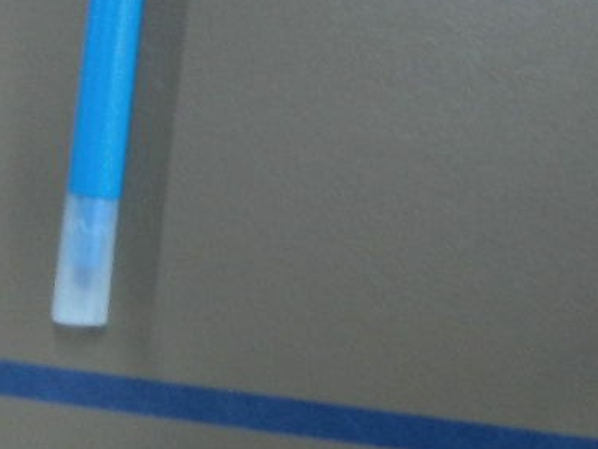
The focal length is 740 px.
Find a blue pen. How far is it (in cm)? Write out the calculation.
Pixel: (82, 272)
Edges: (79, 88), (133, 95)
Span in pixels = sqrt((133 - 79)**2 + (95 - 88)**2) = 54 px
Actual span ~ 1.5 cm
Distance = focal length * actual span / span in pixels = 740 * 1.5 / 54 = 20.6 cm
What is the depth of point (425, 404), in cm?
20.8
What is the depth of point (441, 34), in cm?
21.7
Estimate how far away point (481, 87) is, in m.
0.21
